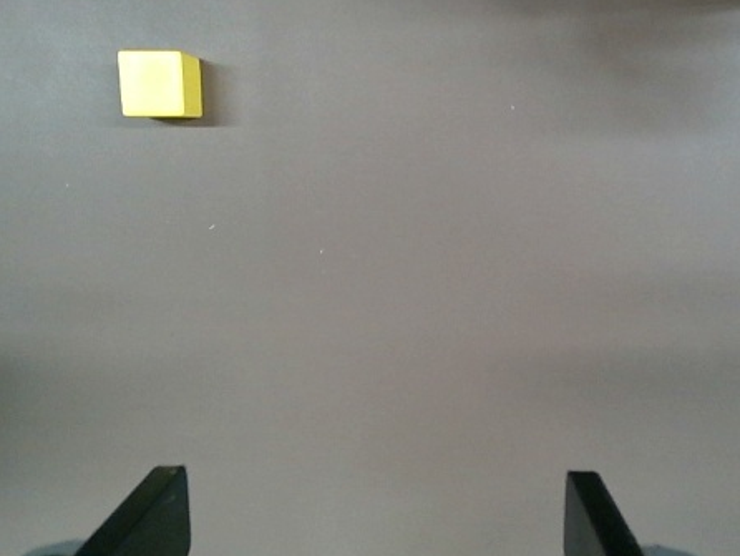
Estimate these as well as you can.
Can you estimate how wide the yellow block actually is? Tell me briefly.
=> Roughly 2.3 inches.
